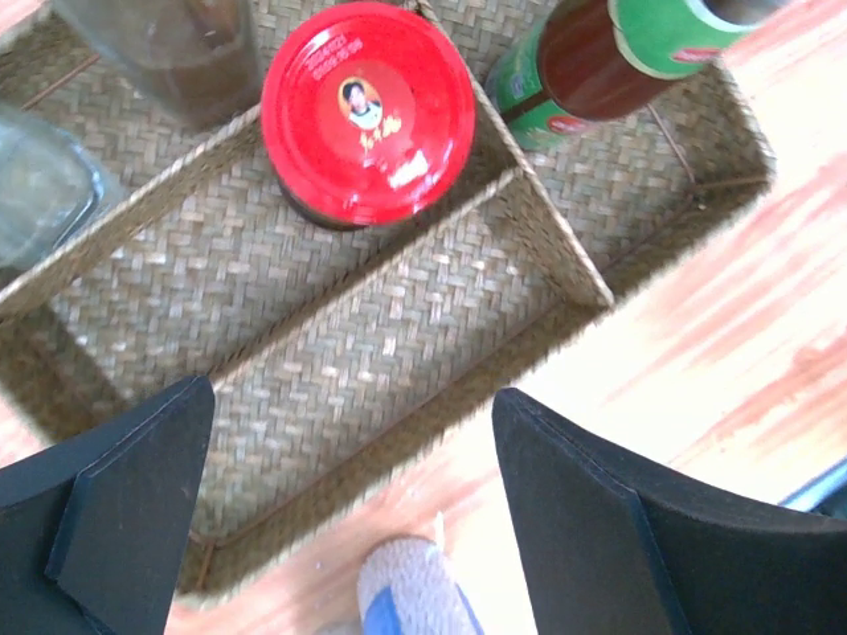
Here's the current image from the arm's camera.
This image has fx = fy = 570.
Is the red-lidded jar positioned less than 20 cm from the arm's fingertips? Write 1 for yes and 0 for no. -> 1
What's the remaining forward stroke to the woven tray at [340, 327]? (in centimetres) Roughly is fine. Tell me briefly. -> Around 12 cm forward.
